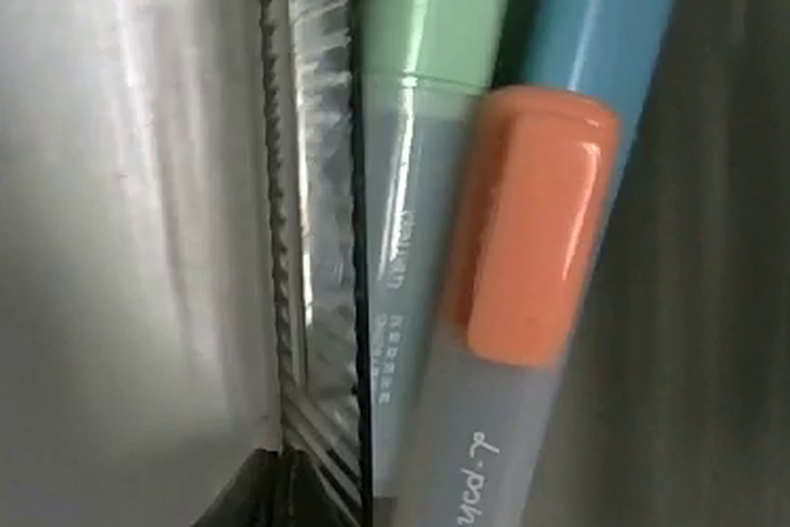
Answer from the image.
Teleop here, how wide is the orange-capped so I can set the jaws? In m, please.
Around 0.022 m

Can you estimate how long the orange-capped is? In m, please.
Around 0.043 m

